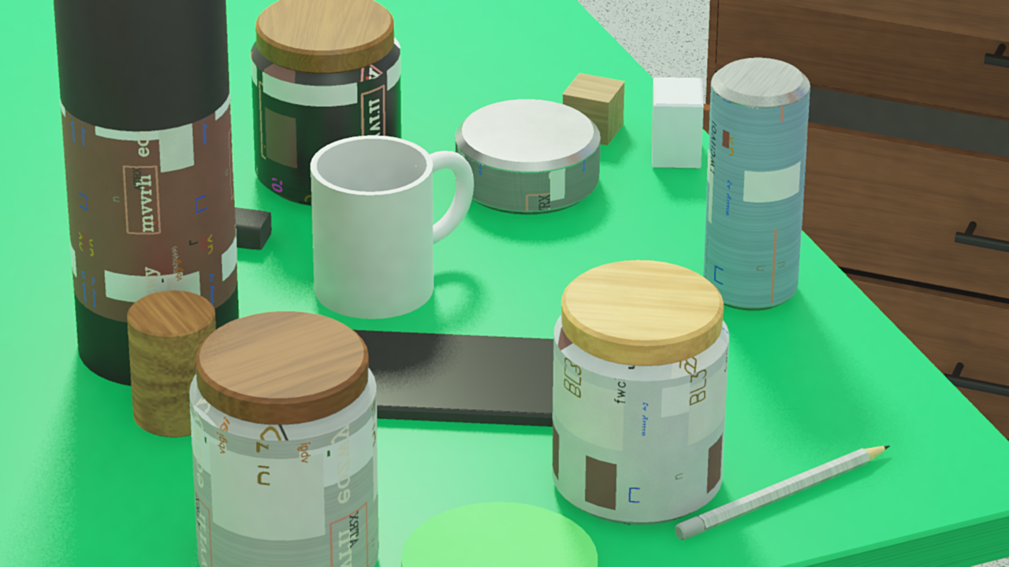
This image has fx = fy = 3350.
the cube located at (x=598, y=102) distance to camera (m): 2.00
the jar located at (x=284, y=444) distance to camera (m): 1.56
pixel (x=586, y=179) distance to camera (m): 1.95
